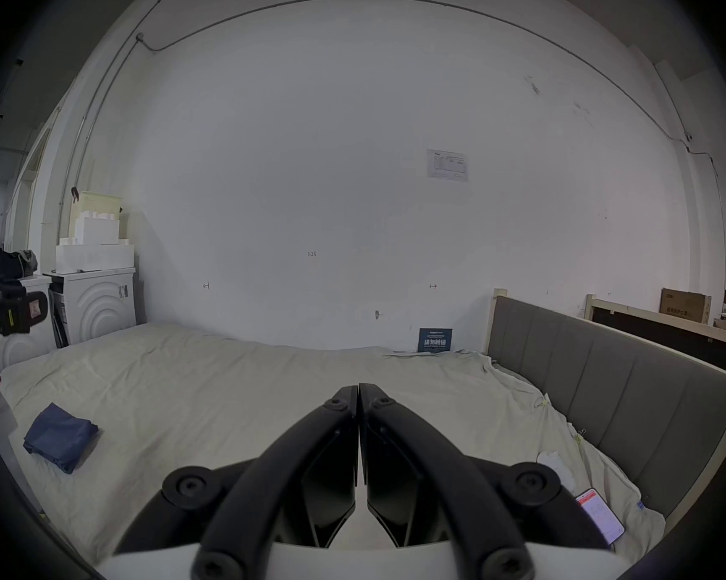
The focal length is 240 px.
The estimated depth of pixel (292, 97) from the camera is 105 cm.
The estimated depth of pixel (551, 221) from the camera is 109 cm.
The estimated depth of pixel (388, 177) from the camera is 110 cm.
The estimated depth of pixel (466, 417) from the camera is 58 cm.
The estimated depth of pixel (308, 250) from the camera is 115 cm.
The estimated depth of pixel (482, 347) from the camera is 117 cm.
